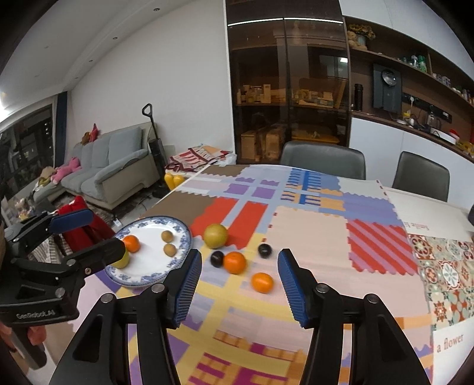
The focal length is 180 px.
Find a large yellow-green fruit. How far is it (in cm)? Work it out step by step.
Location: (214, 237)
Opposite edges: (203, 236), (227, 236)
Size in pixels = 227 - 203 = 24 px
True size ≈ 4.8 cm
Distance = focal length · true size / size in pixels = 180 · 4.8 / 24 = 36.0 cm
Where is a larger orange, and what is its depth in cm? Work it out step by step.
Location: (234, 261)
Opposite edges: (223, 262), (246, 262)
Size in pixels = 246 - 223 = 23 px
True size ≈ 3.8 cm
Distance = focal length · true size / size in pixels = 180 · 3.8 / 23 = 29.7 cm
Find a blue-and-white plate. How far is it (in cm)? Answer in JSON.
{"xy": [148, 266], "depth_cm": 31.2}
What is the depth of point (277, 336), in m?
0.20
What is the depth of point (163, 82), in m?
1.55
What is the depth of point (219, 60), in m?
1.28
